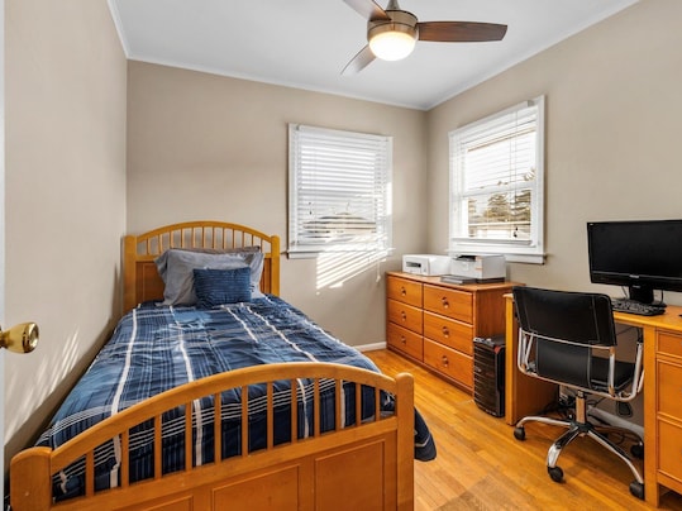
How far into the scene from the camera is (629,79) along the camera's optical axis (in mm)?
2234

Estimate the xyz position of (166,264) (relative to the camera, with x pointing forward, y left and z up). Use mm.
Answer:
(2963, 1264, -69)

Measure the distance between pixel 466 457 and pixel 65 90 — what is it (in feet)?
8.15

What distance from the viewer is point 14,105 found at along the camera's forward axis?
1139 millimetres

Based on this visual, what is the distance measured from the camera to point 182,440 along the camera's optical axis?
1140 millimetres

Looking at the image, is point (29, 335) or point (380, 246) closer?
point (29, 335)

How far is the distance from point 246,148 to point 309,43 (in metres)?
1.04

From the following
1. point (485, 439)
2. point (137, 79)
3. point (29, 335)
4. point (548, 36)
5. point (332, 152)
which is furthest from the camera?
point (332, 152)

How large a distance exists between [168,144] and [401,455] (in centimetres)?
291

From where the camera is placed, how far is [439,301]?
124 inches

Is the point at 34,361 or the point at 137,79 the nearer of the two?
the point at 34,361

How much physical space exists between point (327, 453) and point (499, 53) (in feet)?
9.84

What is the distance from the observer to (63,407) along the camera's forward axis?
1210 mm

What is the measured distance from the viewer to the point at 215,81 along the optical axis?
11.0ft

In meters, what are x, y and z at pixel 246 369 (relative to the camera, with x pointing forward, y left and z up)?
(1.19, 0.28, -0.34)

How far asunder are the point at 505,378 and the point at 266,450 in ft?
5.89

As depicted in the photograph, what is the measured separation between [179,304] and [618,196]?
2.92 metres

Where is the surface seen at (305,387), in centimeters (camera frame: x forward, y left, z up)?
(132, 11, -44)

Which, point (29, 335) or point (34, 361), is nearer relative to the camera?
point (29, 335)

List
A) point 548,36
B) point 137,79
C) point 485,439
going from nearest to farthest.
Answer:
point 485,439 → point 548,36 → point 137,79

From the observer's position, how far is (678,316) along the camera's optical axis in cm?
174

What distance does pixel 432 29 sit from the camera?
1960 millimetres

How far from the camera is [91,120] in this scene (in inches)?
80.0
